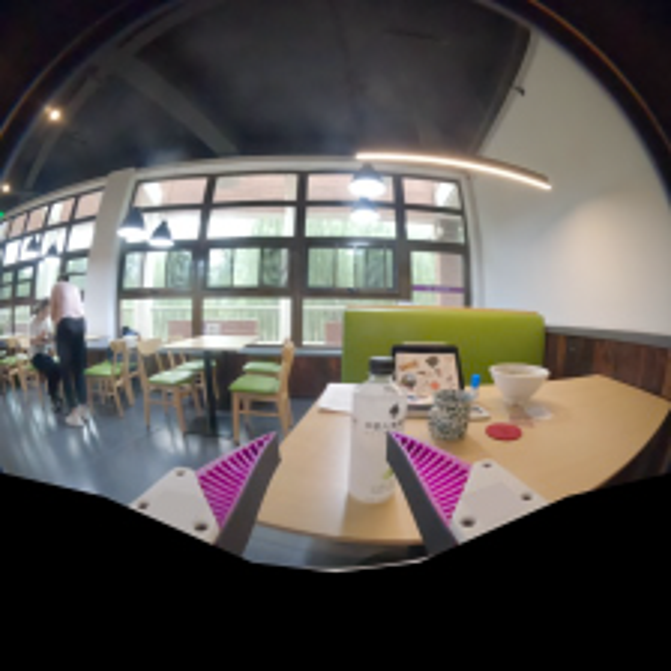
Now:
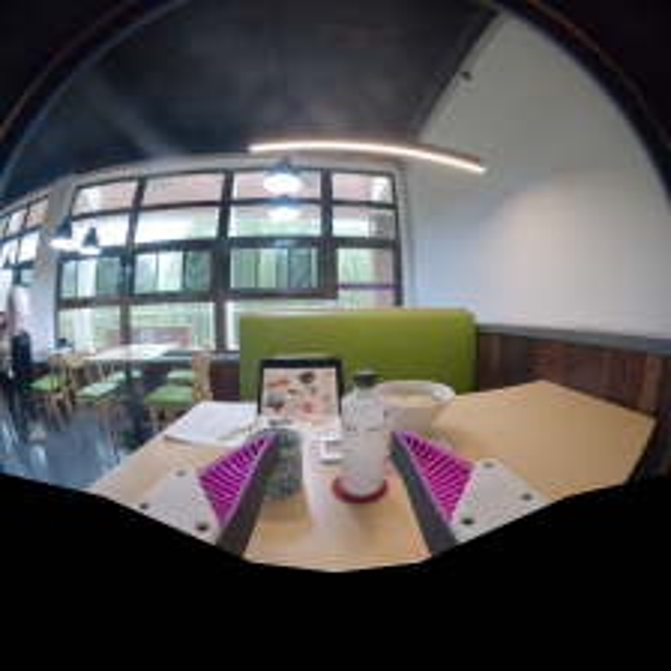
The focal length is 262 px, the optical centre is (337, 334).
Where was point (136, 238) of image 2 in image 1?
[208, 233]
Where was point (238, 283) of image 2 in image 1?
[315, 280]
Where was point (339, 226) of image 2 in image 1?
[412, 229]
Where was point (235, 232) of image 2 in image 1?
[309, 231]
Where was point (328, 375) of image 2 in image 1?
[449, 360]
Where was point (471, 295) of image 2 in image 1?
[538, 299]
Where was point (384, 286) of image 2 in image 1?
[455, 289]
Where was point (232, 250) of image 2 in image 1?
[309, 249]
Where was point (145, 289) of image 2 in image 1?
[219, 283]
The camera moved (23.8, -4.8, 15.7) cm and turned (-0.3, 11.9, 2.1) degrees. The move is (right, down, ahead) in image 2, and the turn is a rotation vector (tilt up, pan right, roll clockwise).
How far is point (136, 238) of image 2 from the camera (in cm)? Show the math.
In image 1: (208, 233)
Lens distortion: too large to triangulate
Depth by eye ≈ 240.5 cm
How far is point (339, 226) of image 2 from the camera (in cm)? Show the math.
In image 1: (412, 229)
Lens distortion: too large to triangulate
Depth by eye ≈ 313.3 cm
